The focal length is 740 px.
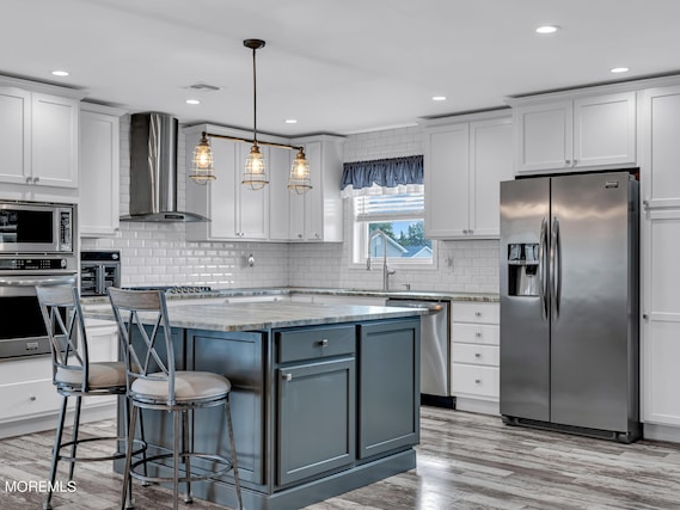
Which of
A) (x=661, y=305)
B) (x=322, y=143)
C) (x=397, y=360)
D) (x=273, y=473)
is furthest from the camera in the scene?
(x=322, y=143)

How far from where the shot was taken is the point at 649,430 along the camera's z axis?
202 inches

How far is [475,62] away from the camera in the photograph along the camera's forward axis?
480 cm

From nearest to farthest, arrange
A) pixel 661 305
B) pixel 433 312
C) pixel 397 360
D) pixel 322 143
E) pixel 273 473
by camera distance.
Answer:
pixel 273 473, pixel 397 360, pixel 661 305, pixel 433 312, pixel 322 143

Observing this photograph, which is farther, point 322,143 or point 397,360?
point 322,143

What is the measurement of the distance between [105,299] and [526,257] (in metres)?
3.19

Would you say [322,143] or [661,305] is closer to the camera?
[661,305]

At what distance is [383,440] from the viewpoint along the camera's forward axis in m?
4.12

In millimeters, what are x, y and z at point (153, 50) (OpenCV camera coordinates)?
(-1139, -1249, 4534)

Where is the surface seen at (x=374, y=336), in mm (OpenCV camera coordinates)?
(189, 444, 4055)

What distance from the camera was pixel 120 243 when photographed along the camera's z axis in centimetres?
646

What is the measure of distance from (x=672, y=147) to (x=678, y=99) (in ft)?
1.05

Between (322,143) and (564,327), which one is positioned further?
(322,143)

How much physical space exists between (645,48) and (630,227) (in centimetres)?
119

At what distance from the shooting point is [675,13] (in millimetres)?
3824

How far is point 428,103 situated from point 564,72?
131 cm

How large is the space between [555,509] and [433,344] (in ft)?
8.54

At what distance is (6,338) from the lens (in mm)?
5080

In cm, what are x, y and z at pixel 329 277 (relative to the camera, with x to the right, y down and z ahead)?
(-11, 24, 776)

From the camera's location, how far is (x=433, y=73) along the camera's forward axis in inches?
200

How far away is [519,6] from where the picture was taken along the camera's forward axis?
3.74 metres

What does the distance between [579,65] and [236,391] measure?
304cm

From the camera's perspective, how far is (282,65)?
487cm
